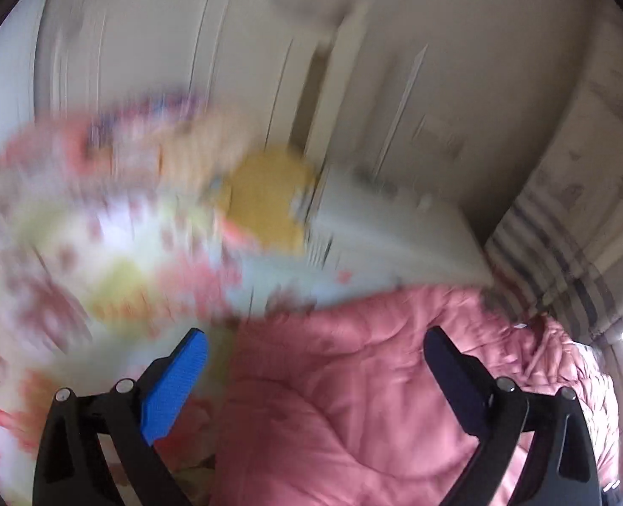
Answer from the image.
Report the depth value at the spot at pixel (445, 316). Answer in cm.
21.1 cm
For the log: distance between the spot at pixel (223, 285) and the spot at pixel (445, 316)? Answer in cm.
19.7 cm
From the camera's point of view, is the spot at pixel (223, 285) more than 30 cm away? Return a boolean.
false
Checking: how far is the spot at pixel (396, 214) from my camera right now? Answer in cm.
68.2 cm
